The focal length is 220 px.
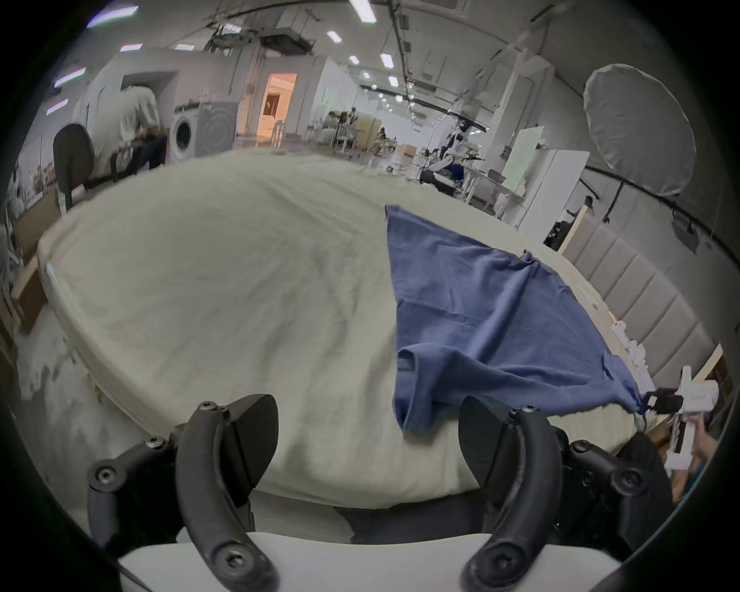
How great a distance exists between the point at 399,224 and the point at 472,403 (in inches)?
13.73

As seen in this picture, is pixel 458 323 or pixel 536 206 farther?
pixel 536 206

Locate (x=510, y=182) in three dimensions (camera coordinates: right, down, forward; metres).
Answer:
(2.491, -2.037, 3.043)

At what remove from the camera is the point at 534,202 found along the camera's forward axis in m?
2.638

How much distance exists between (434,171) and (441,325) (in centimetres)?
419.7

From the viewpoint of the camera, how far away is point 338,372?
0.513 feet

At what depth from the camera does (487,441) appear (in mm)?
68

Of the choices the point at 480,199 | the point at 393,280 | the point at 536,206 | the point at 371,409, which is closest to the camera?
the point at 371,409

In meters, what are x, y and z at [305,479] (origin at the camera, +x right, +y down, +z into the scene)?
(-0.038, 0.107, 0.096)

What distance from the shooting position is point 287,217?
0.312 meters

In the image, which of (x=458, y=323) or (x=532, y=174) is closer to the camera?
(x=458, y=323)

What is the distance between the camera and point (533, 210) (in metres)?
2.628

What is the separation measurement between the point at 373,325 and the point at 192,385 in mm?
158

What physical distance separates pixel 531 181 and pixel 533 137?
913mm

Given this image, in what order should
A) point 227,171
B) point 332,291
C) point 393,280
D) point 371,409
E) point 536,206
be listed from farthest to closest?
point 536,206 > point 227,171 > point 393,280 > point 332,291 > point 371,409

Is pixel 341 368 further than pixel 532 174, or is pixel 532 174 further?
pixel 532 174

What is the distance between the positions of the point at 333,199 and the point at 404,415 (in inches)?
16.32

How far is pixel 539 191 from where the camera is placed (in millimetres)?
2508

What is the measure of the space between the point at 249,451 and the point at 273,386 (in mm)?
72

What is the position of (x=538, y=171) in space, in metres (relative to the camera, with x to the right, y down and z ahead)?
(2.851, -2.125, 2.591)

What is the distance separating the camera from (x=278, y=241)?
0.853 feet

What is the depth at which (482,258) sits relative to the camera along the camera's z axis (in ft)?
1.288

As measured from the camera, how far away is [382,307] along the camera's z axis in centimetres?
22.0
